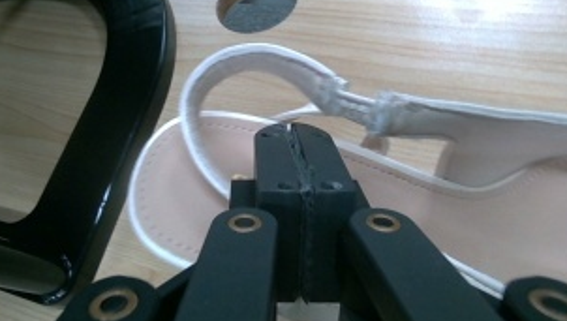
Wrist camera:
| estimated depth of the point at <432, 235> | 17.0 cm |
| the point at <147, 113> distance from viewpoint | 20.9 cm |
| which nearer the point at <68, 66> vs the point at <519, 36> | the point at <519, 36> |
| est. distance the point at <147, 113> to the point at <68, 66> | 8.2 cm |
